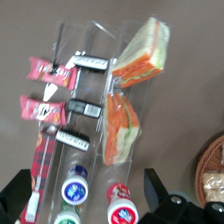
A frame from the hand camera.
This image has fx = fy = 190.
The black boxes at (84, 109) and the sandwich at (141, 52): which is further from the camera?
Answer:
The black boxes.
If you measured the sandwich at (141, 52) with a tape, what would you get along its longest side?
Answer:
0.152 m.
